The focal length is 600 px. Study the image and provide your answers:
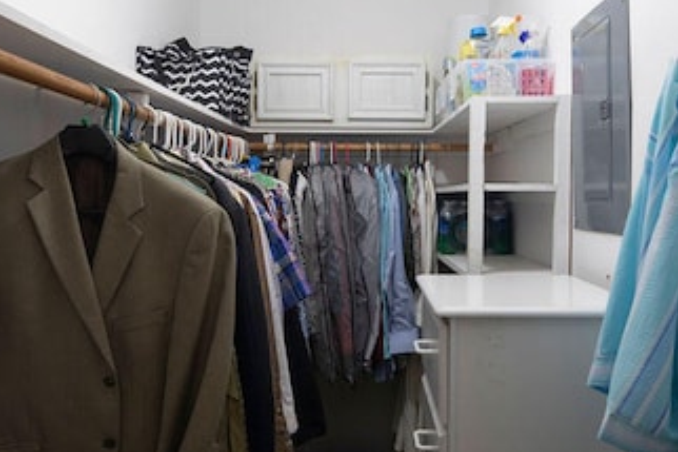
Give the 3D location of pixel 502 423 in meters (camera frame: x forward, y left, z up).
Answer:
(1.15, -0.33, -0.39)

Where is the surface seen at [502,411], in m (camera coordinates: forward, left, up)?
(1.15, -0.32, -0.37)

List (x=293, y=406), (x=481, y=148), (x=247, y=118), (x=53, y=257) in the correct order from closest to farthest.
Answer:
(x=53, y=257), (x=293, y=406), (x=481, y=148), (x=247, y=118)

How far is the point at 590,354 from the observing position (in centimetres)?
116

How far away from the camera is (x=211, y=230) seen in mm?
1180

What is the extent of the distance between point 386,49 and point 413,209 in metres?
0.99

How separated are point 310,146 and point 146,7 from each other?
0.86 meters

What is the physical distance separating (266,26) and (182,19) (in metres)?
0.43

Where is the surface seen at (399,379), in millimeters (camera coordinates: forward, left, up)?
(2942, -305, -770)

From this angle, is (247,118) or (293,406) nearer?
(293,406)

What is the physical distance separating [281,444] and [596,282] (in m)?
0.97

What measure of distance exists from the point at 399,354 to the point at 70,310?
1473 mm

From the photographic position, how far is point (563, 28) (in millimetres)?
1975

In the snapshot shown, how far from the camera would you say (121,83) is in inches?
59.5

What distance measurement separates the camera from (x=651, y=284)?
2.68ft

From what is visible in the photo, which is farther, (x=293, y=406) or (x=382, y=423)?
(x=382, y=423)

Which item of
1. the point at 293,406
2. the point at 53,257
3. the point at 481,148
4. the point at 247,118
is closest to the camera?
the point at 53,257

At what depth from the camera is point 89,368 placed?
1.12 meters

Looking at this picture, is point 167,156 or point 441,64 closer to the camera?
point 167,156

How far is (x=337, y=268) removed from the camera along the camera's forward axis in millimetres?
2470

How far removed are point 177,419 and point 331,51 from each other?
7.70 feet

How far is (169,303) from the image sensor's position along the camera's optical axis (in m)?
1.18

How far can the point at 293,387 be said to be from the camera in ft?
5.41
